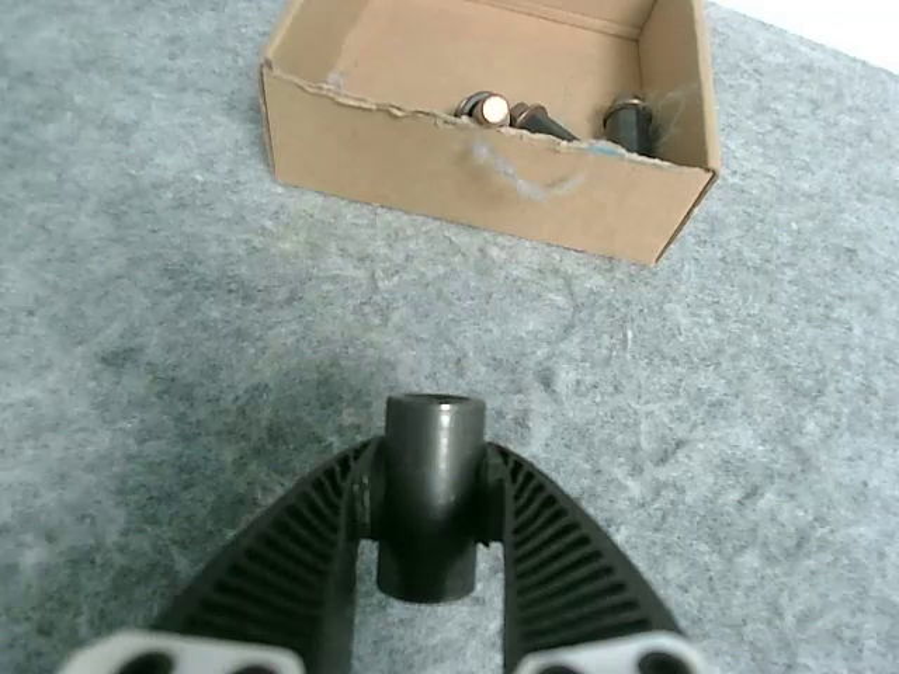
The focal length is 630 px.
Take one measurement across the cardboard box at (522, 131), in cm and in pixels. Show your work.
True size ≈ 15.3 cm
Edges: (266, 131), (715, 131)
Size in pixels = 715 - 266 = 449 px
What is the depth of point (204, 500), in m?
0.172
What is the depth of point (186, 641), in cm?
7.3
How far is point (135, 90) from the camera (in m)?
0.251
